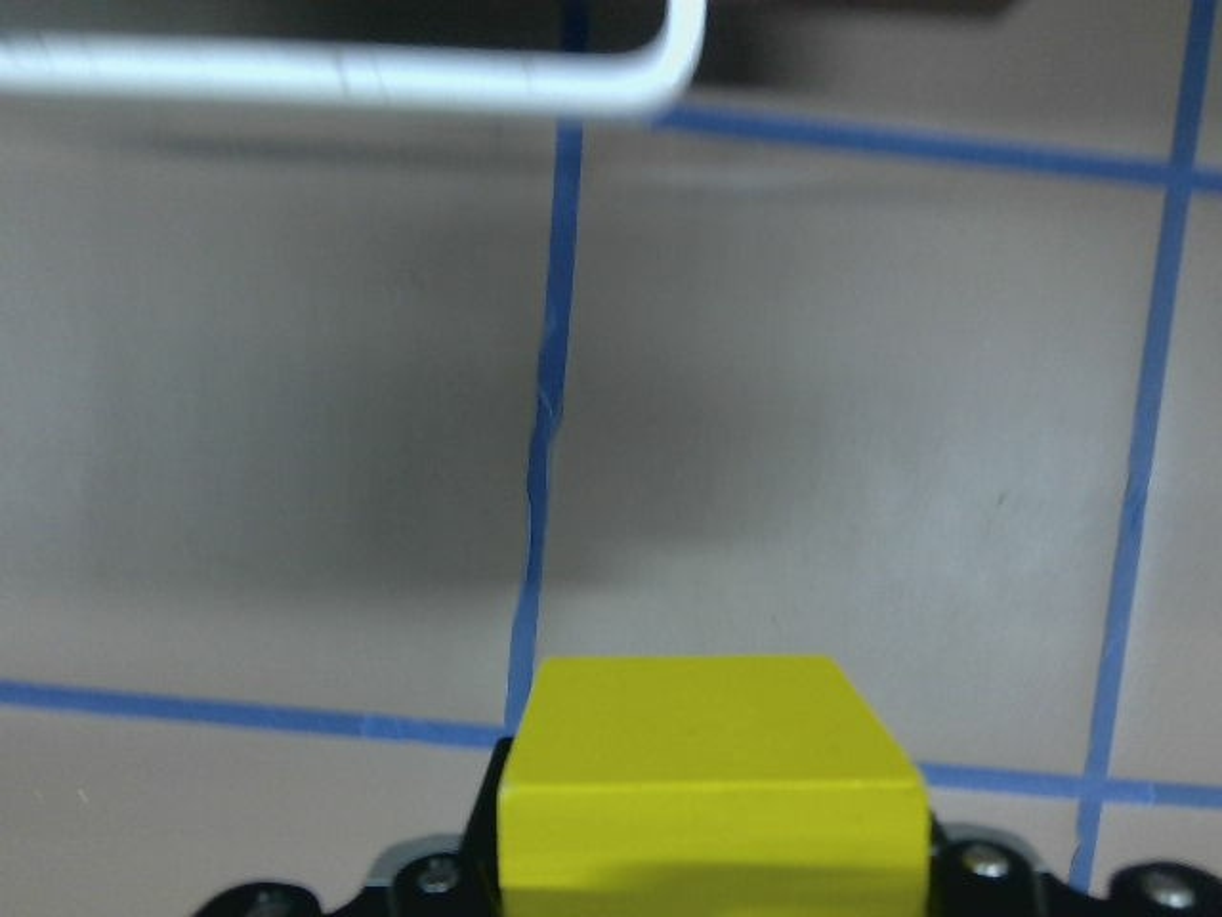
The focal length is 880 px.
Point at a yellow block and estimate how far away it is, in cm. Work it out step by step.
Position in the image: (676, 788)
Opposite edges: (501, 787), (923, 787)
Apparent size = 923 - 501 = 422 px
True size ≈ 5.0 cm
Depth = focal length · true size / apparent size = 880 · 5.0 / 422 = 10.4 cm
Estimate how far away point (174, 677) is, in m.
0.360
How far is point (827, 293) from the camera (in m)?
0.357
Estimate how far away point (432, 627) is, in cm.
36.6
